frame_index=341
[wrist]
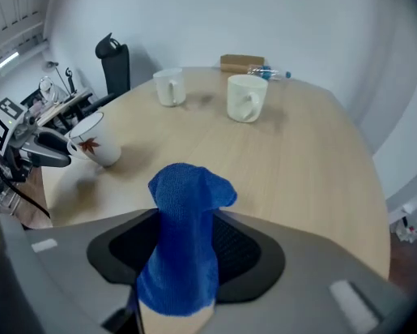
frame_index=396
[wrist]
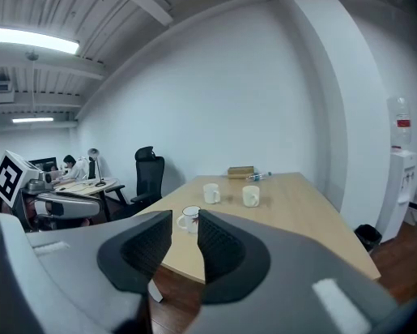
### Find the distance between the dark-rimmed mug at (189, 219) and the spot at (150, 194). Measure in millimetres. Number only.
703

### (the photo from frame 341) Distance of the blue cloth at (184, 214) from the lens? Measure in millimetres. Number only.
103

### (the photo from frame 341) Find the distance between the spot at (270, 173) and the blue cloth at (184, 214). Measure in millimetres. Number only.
164

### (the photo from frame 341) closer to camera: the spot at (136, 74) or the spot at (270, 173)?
spot at (270, 173)

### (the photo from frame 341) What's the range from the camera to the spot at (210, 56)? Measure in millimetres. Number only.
592

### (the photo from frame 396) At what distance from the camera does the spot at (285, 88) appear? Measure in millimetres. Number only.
853

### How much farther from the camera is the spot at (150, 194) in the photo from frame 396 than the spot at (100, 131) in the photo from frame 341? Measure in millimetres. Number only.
855

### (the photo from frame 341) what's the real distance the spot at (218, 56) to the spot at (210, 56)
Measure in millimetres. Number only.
60

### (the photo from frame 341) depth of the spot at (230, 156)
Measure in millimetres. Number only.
223

